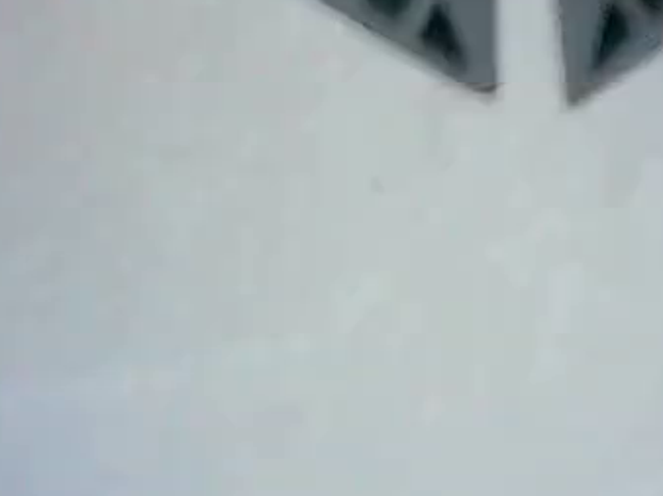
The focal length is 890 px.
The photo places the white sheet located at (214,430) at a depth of 173 millimeters.
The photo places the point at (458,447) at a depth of 182 millimeters.
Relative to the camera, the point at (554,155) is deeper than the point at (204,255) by 29 millimeters.
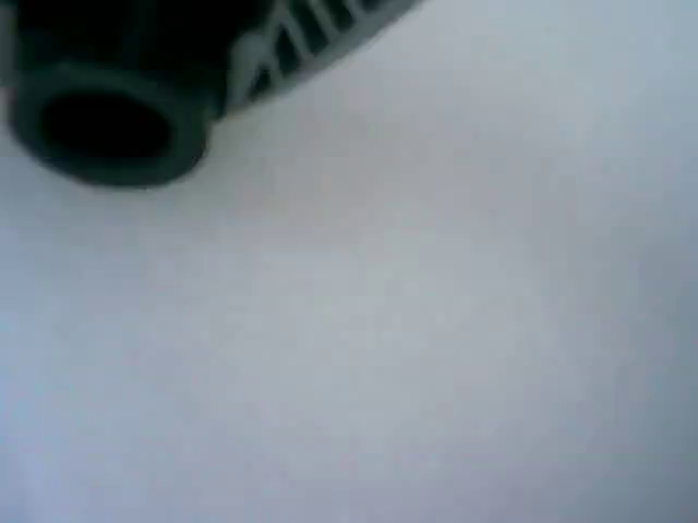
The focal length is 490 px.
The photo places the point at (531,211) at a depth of 136 millimeters.
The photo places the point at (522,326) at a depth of 152 millimeters.
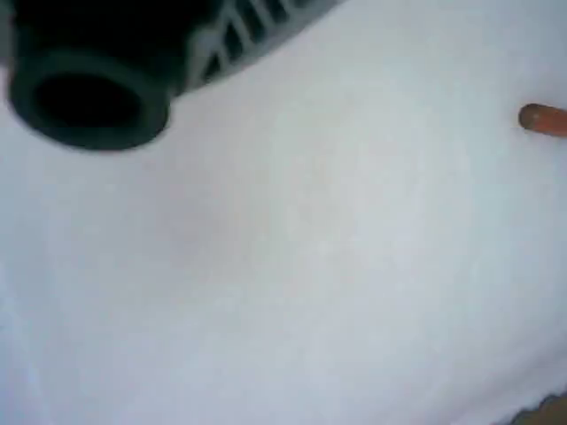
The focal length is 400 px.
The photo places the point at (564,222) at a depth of 189 millimeters.
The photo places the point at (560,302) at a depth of 181 millimeters.
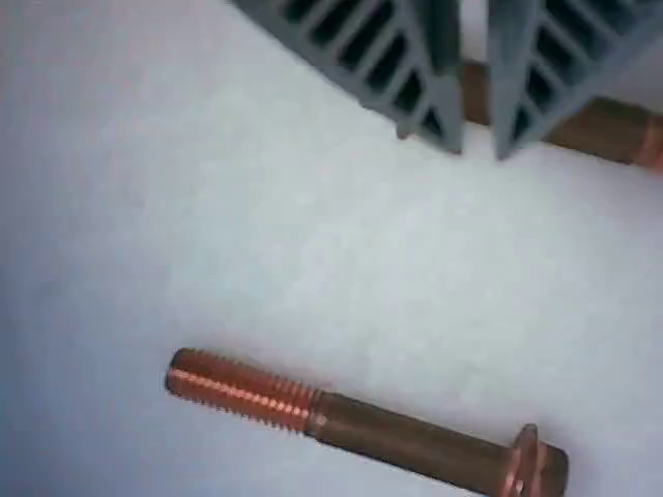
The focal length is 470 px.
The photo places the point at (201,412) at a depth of 160 millimeters.
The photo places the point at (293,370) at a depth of 166 millimeters.
